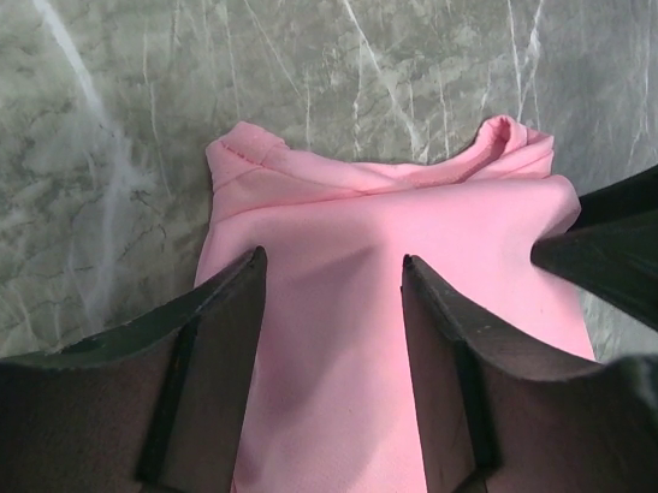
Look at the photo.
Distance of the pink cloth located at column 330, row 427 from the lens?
It's about 16.7 cm away.

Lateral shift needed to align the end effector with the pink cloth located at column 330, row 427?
Approximately 0.1 cm to the left.

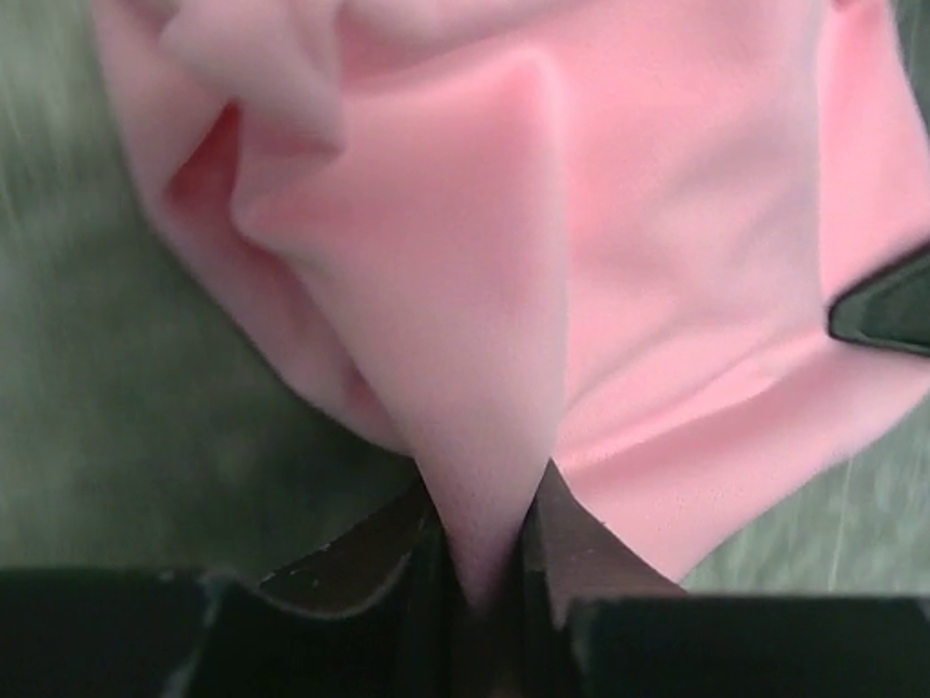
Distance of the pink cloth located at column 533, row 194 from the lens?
It's about 13.8 cm away.

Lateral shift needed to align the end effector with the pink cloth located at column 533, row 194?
Approximately 0.7 cm to the right.

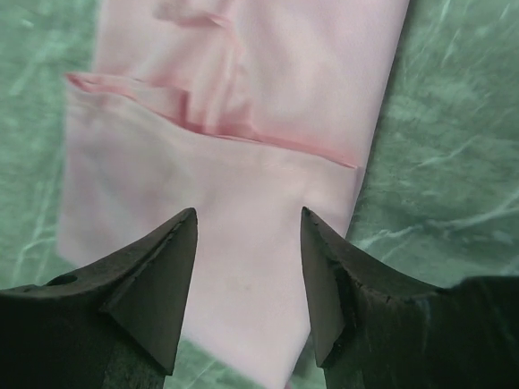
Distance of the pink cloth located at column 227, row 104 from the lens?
It's about 21.3 cm away.

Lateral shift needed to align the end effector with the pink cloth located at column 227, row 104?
Approximately 1.5 cm to the left.

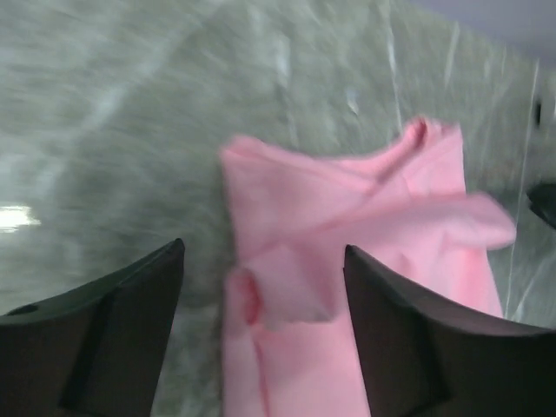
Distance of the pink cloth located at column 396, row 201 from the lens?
It's about 23.2 cm away.

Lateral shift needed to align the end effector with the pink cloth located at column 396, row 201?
Approximately 8.7 cm to the right.

